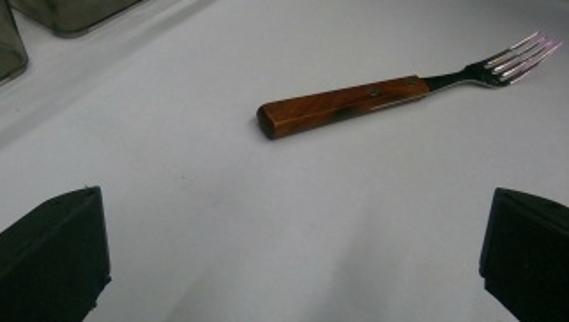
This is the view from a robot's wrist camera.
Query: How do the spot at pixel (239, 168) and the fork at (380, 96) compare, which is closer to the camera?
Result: Should be the spot at pixel (239, 168).
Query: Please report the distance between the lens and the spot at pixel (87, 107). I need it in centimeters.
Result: That's 16.9 cm.
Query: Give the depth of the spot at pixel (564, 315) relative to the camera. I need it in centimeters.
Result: It's 6.8 cm away.
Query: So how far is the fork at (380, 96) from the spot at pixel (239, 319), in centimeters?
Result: I get 13.4 cm.
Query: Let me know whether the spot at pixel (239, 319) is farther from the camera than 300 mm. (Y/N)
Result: N
